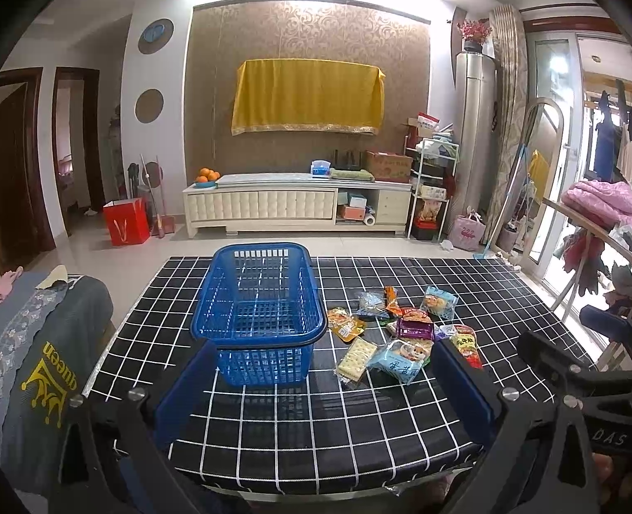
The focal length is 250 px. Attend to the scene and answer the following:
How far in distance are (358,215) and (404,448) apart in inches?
69.41

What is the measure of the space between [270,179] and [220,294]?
145.0 cm

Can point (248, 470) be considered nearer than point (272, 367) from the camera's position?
Yes

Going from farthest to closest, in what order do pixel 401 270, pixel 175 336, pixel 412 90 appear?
pixel 412 90, pixel 401 270, pixel 175 336

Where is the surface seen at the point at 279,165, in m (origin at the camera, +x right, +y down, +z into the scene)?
(-0.304, -0.757, 1.994)

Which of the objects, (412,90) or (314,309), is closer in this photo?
(314,309)

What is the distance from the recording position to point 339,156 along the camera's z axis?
1.98 meters

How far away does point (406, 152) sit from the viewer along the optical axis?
6.375ft

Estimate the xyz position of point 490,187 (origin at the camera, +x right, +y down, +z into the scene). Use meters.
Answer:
(1.540, -0.629, 1.793)

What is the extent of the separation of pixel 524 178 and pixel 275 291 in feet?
7.96

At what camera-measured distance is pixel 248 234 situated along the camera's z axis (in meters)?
1.88

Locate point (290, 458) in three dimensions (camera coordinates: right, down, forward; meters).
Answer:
(-0.035, 0.262, 0.252)

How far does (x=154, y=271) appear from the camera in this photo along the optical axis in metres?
1.41

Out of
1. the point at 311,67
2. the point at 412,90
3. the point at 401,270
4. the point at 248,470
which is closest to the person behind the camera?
the point at 248,470

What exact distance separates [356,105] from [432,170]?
2.553ft

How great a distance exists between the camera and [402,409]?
32.1cm

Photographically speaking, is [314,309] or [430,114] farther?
[430,114]

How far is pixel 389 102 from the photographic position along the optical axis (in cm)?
177.3

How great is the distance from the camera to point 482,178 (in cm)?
174.4

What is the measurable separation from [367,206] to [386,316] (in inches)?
60.92

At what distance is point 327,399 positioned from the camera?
343 millimetres

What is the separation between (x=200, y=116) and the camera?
5.651 feet

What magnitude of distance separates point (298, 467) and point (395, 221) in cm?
192.6
